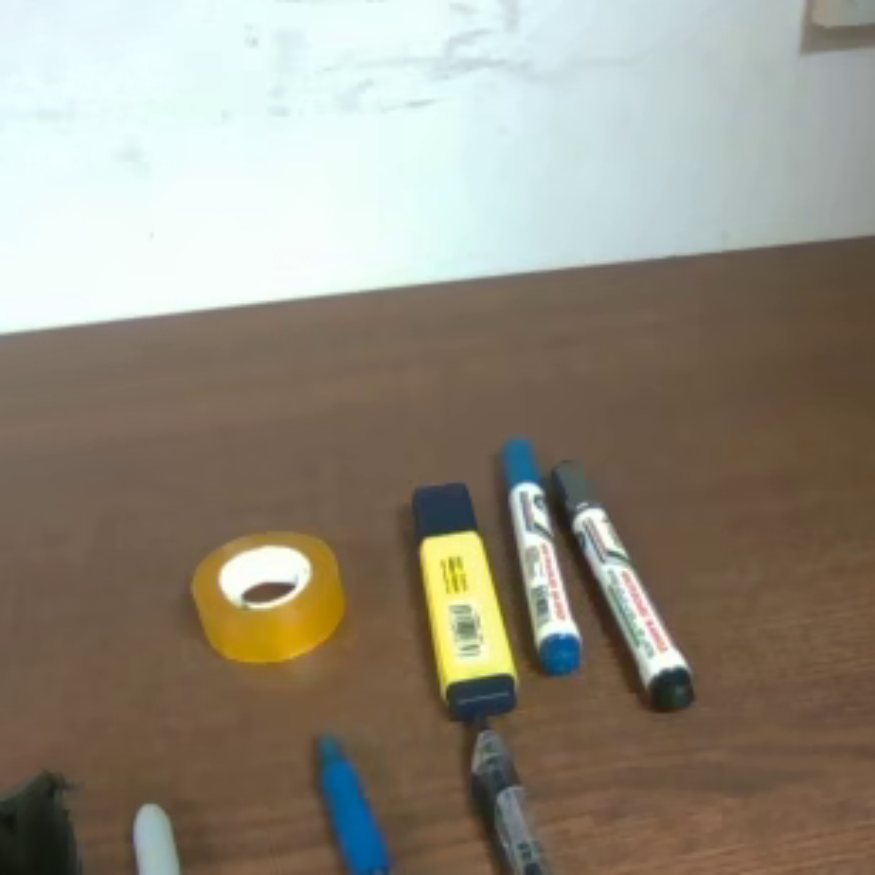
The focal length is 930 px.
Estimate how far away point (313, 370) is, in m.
0.517
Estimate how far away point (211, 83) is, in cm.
51.8
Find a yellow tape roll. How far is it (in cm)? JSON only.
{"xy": [265, 580], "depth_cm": 35.2}
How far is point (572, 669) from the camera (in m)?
0.321
